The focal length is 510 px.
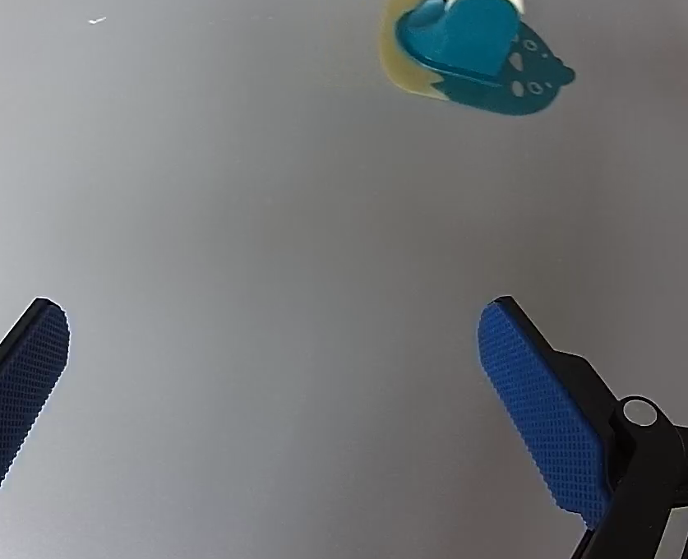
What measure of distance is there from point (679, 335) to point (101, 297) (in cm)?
24.1

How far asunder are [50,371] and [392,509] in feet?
0.383

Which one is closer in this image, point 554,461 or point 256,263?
point 554,461

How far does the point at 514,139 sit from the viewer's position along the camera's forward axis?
0.699ft

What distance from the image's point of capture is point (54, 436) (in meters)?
0.149

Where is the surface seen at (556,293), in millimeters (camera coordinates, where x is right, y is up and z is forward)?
(86, -8, 192)

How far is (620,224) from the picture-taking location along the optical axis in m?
0.207

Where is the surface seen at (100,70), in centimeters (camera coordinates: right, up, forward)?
(-11.0, 9.2, 19.6)

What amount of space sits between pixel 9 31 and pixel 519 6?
9.85 inches

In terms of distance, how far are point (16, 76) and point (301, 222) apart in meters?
0.154

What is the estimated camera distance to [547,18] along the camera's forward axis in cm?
24.6

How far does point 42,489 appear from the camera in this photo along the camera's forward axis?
142 millimetres

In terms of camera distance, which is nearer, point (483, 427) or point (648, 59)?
point (483, 427)

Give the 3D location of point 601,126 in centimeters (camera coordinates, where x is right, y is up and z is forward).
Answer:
(13.2, 7.0, 22.5)

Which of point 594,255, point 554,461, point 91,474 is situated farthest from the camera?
point 594,255

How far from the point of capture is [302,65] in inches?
8.30

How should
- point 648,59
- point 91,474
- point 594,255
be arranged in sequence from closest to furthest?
point 91,474, point 594,255, point 648,59

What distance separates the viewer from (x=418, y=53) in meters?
0.220

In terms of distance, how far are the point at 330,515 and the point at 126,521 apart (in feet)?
0.217

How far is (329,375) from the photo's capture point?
17.1 cm

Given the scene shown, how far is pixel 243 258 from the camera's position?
18.0cm

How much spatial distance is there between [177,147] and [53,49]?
9.2cm

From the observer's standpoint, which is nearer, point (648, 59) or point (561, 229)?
point (561, 229)
